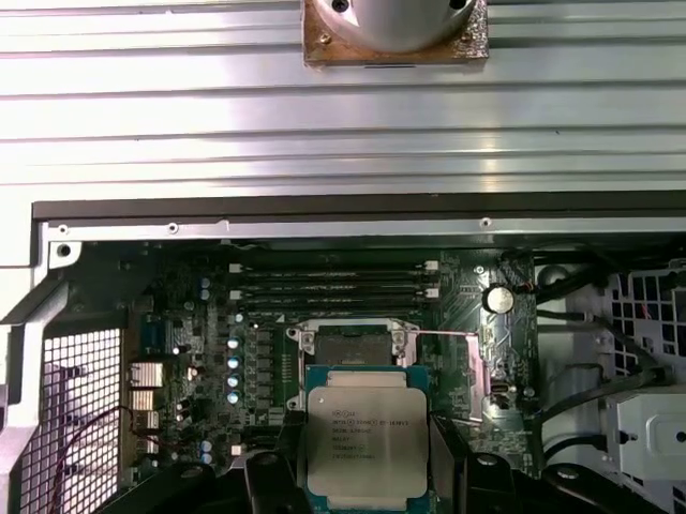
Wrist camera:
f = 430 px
between the round coin battery and the cpu which is further from camera
a: the cpu
b: the round coin battery
Answer: b
Width of the round coin battery please.
a: 3.8 cm
b: 9.6 cm
c: 2.4 cm
d: 6.0 cm
Answer: c
What is the true 3D distance from the cpu located at (x=367, y=429) to the round coin battery located at (x=495, y=297)?
a: 10.3 cm
b: 20.6 cm
Answer: b
